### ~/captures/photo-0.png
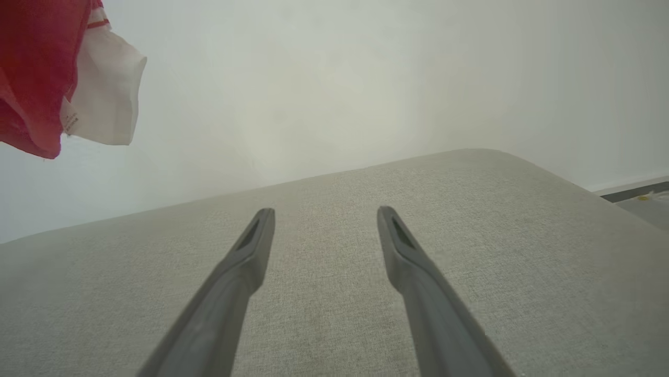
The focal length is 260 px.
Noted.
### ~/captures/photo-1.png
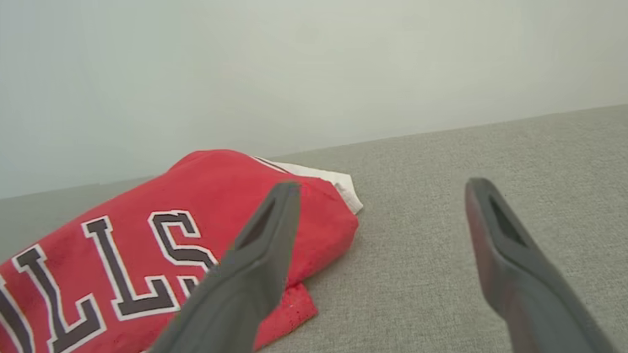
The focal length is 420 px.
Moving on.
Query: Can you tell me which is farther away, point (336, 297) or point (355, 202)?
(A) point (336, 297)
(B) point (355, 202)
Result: B
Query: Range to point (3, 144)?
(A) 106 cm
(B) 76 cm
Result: B
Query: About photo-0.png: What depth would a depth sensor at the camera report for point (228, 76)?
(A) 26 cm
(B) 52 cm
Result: B
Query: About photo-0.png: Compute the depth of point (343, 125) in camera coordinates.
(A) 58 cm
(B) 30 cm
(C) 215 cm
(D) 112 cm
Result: A
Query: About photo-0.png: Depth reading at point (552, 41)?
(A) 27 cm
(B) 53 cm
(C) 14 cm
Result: B
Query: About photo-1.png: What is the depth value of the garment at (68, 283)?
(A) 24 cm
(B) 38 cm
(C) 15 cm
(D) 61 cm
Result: A
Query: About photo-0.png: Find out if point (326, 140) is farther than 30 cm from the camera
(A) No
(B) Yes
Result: B
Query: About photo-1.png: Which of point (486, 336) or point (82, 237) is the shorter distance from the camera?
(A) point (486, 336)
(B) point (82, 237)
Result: A
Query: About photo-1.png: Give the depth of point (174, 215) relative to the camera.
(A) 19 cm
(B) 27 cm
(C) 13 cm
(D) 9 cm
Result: B
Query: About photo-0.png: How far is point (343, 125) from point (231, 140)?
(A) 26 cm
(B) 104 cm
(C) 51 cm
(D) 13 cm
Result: A
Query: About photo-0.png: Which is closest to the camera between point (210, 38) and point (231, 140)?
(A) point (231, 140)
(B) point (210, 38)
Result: B
